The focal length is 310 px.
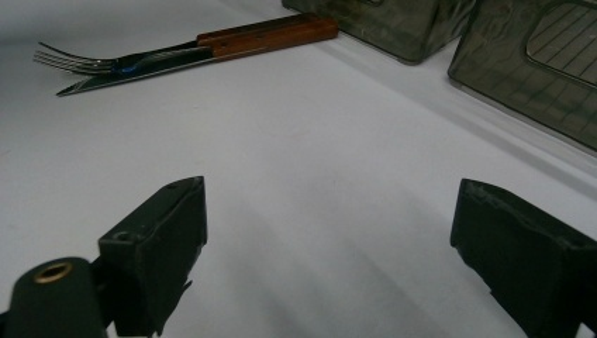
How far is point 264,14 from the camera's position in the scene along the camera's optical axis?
27.4 cm

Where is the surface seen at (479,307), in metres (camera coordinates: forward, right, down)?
(0.113, 0.067, 0.051)

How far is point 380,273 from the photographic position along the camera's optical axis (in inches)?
4.79

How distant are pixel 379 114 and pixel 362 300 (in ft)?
0.36

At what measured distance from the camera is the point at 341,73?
210mm

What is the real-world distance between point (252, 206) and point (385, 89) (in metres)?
0.12

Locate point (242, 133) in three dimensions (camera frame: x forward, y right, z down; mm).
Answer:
(177, -32, -21)

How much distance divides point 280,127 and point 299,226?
66mm

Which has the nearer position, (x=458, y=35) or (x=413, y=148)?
(x=413, y=148)

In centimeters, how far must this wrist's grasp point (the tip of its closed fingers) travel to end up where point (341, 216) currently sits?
3.3

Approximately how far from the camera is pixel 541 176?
0.495 feet

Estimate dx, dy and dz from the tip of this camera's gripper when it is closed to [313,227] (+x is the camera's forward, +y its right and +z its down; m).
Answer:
(0.024, -0.002, 0.019)

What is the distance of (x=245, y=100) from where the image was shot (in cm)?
19.6

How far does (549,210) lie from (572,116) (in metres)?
0.06

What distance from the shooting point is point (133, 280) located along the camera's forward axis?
59 millimetres

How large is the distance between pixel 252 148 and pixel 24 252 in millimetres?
112

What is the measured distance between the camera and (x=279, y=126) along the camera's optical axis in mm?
179

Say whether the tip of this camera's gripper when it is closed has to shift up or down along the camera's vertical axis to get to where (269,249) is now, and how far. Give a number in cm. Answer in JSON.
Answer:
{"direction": "down", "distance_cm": 2.8}

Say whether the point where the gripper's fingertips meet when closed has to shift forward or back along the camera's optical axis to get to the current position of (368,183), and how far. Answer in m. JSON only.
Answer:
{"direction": "forward", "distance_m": 0.038}

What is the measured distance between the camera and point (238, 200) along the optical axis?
0.481 feet

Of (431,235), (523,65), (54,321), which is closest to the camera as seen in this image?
(54,321)

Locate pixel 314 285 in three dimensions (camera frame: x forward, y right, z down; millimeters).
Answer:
(120, 6, 45)

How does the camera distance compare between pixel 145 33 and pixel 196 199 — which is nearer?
pixel 196 199

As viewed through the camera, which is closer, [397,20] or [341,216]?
[341,216]

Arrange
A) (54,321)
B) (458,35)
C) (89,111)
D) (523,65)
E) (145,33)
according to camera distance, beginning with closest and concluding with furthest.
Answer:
(54,321) < (523,65) < (89,111) < (458,35) < (145,33)

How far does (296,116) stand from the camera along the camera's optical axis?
7.26 inches

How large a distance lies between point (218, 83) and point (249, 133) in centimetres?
5.6
